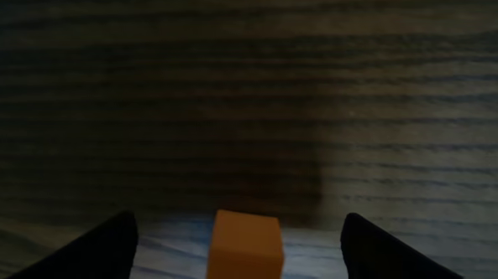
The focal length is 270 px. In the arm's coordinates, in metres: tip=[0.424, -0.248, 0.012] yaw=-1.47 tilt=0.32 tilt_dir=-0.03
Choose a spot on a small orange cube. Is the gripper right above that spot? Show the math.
Small orange cube: pixel (246, 245)
Where the gripper would land: (236, 229)
Error right in the picture ≈ 0.003 m
Error up in the picture ≈ -0.002 m
Picture right, in the arm's axes = (cos(yaw), sin(yaw)) = (cos(-1.47), sin(-1.47)) = (0.101, -0.995)
Picture up, in the arm's axes = (-sin(yaw), cos(yaw)) = (0.995, 0.101)
Move = error right * picture right + error up * picture up = 0.003 * (0.101, -0.995) + (-0.002) * (0.995, 0.101) = (-0.002, -0.003) m
New position = tip + move = (0.424, -0.248) + (-0.002, -0.003) = (0.422, -0.251) m
Length of the move = sqrt((-0.002)^2 + (-0.003)^2) = 0.004 m
Lined up (within 0.02 m)? 0.004 < 0.02, so yes
